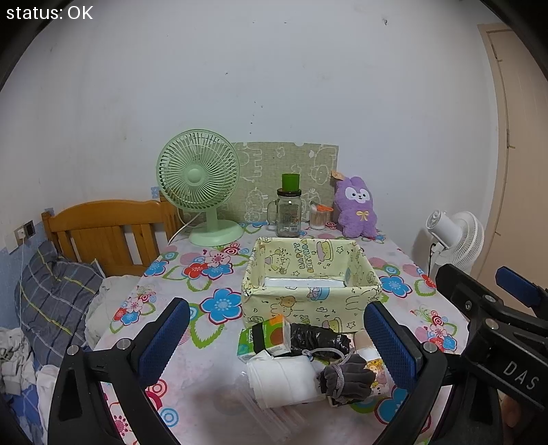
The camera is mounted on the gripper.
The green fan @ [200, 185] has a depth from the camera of 48 centimetres.
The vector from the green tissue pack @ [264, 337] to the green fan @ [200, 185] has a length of 38 centimetres.
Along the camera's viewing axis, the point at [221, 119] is 61 centimetres out.
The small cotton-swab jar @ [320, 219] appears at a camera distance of 69 centimetres.
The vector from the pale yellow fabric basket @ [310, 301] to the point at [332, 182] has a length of 56 centimetres.
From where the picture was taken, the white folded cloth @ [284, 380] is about 20 centimetres away.
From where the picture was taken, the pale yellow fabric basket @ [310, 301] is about 27 centimetres away.
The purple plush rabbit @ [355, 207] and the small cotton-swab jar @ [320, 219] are 12 centimetres apart.
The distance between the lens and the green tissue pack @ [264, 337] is 26 centimetres.
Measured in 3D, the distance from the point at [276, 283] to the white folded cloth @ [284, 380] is 23 centimetres.
